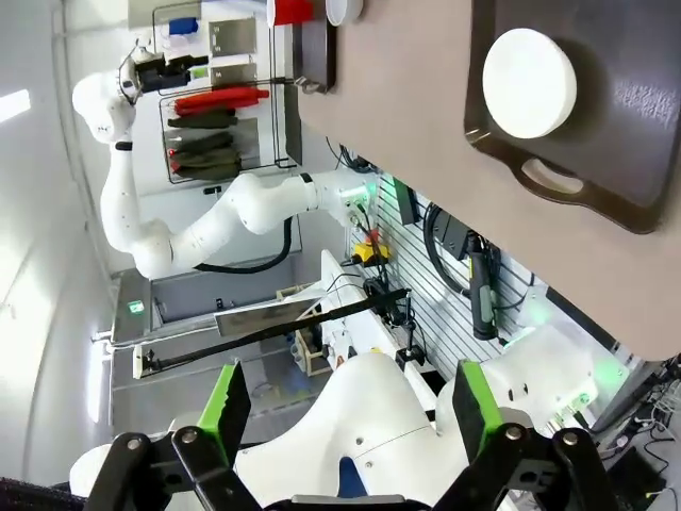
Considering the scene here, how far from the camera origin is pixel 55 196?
9.417 ft

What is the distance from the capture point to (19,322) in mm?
2113

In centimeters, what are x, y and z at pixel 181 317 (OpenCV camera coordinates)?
(-215.5, 70.5, 472.8)

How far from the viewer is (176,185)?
12.674 ft

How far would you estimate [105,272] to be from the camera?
12.643ft

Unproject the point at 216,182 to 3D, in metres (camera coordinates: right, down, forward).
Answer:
(-1.422, -0.899, 4.033)

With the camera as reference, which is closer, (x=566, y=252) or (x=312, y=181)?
(x=566, y=252)

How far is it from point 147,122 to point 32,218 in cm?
151.0

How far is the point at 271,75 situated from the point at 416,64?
361.5 cm

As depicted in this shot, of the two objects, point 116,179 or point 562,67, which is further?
point 116,179

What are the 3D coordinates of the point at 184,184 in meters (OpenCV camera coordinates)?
(-1.748, -0.862, 3.888)

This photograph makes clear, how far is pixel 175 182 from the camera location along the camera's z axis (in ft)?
12.58

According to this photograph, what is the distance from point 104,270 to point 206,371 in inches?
68.59

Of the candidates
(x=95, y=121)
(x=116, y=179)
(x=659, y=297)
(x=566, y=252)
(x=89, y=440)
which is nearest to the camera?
(x=659, y=297)

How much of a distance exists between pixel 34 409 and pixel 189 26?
131.41 inches

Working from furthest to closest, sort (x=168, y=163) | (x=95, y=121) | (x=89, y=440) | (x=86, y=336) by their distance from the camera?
(x=168, y=163), (x=86, y=336), (x=89, y=440), (x=95, y=121)

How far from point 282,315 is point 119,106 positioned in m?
0.76

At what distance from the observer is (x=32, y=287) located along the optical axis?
2362mm

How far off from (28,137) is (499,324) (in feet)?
11.98

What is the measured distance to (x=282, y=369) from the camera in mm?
3352

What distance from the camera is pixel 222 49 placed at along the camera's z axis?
314.5cm

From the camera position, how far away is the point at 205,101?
3.47 meters

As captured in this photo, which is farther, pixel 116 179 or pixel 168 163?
pixel 168 163
